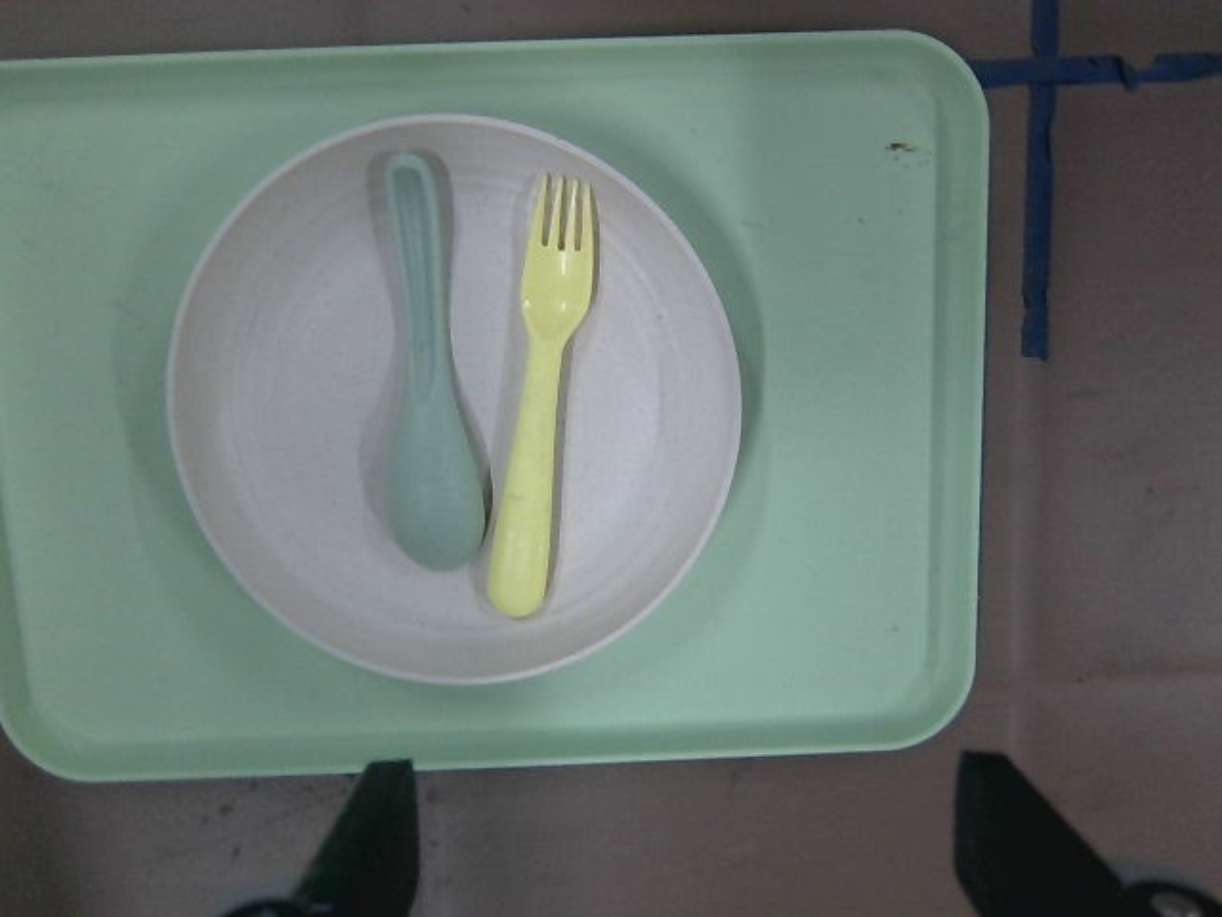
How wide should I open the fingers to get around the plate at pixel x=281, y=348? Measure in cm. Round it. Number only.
20

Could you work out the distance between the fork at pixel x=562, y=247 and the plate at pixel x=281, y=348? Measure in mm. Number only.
110

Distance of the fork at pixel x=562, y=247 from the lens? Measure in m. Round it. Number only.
0.32

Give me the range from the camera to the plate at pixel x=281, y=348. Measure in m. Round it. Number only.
0.32

